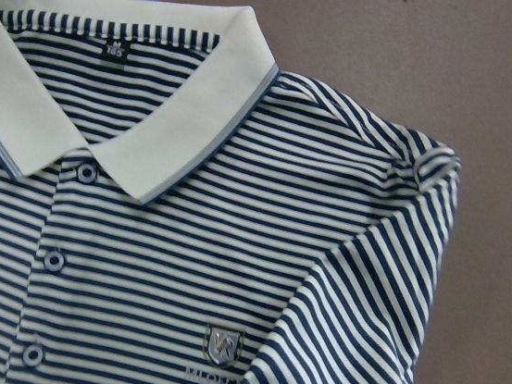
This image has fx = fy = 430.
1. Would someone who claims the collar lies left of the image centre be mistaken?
No
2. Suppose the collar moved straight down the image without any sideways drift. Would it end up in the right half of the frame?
No
